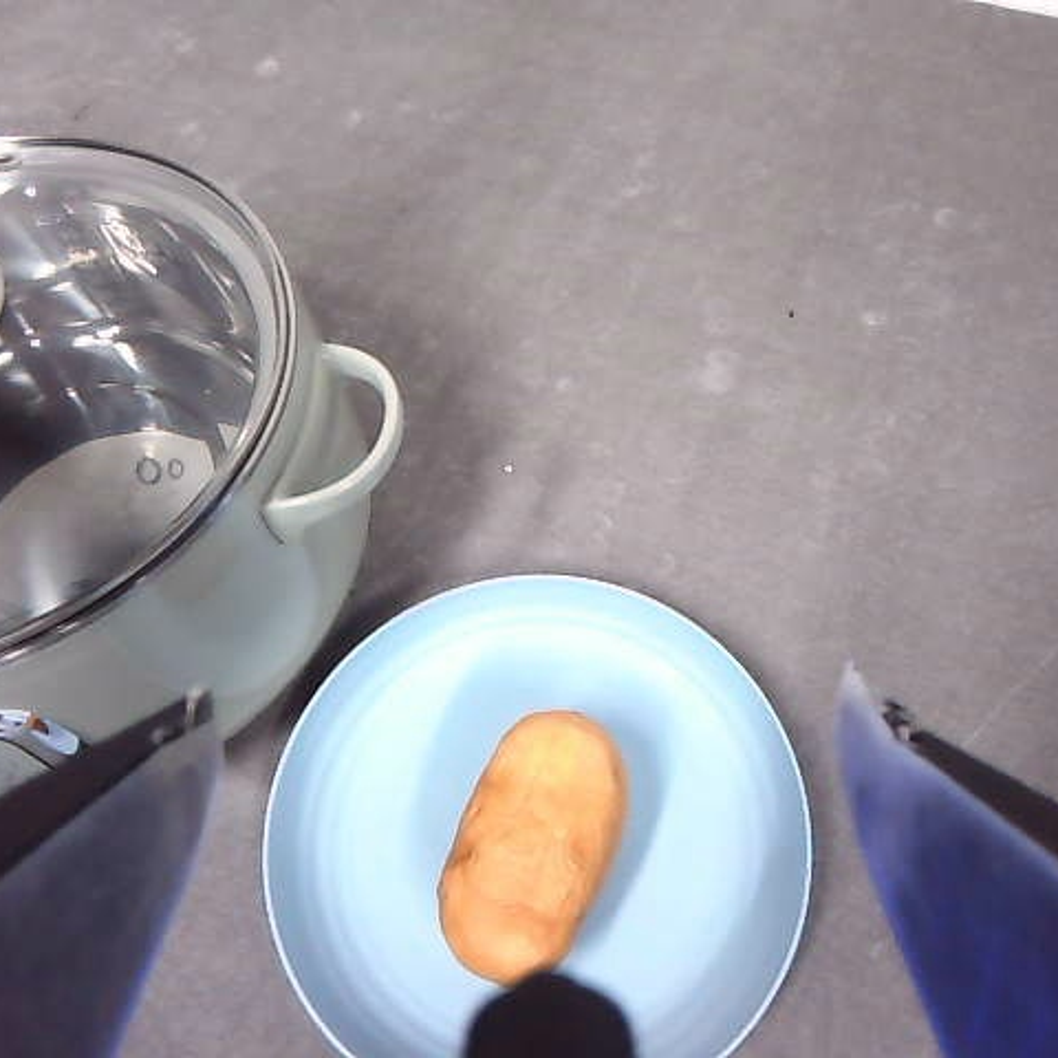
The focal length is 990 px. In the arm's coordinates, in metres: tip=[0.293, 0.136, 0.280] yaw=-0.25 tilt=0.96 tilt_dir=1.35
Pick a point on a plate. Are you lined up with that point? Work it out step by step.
Plate: pixel (695, 706)
Going straight down, the gripper lands at: (550, 1016)
Error right in the image ≈ 0.059 m
Error up in the image ≈ 0.109 m
Image right, in the arm's axes = (cos(yaw), sin(yaw)) = (cos(-0.25), sin(-0.25)) = (0.969, -0.247)
Image up, in the arm's axes = (-sin(yaw), cos(yaw)) = (0.247, 0.969)
Move = error right × image right + error up × image up = 0.059 × (0.969, -0.247) + 0.109 × (0.247, 0.969) = (0.084, 0.091) m
Goal = tip + move = (0.293, 0.136) + (0.084, 0.091) = (0.377, 0.227) m
Distance to move = √(0.084² + 0.091²) = 0.124 m
Lined up (within 0.02 m)? 0.124 ≥ 0.02, so no
